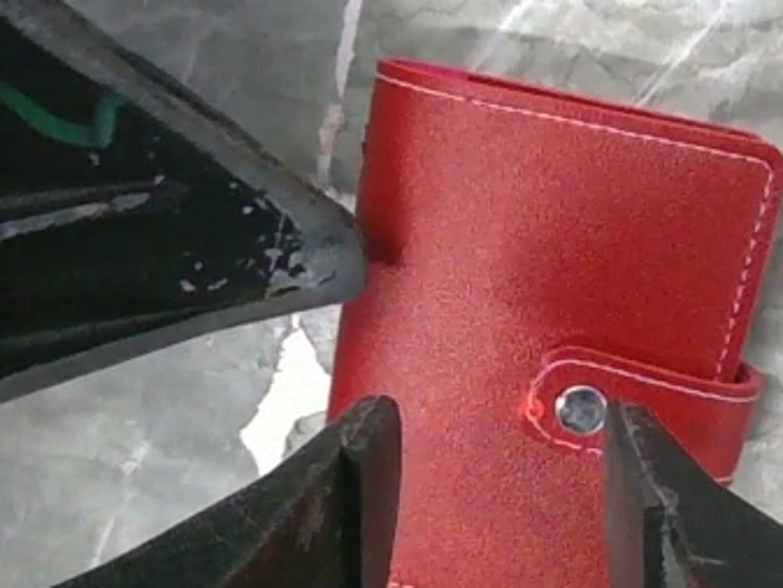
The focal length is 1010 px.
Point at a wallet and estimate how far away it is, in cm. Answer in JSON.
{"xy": [565, 212], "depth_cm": 17.9}
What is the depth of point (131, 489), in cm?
23.8
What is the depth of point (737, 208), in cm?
17.5
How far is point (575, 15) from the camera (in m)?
0.19
